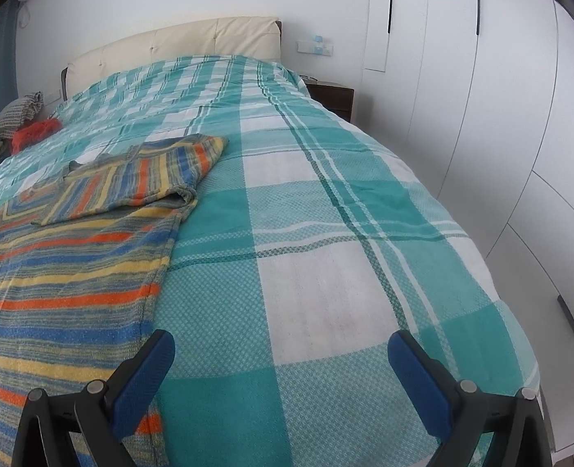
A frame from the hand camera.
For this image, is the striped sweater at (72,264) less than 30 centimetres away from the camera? yes
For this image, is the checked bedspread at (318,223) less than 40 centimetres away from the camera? yes
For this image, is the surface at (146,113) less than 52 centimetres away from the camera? no
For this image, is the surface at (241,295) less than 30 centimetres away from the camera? yes
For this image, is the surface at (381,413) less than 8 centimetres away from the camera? no
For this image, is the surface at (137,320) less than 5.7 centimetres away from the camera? no
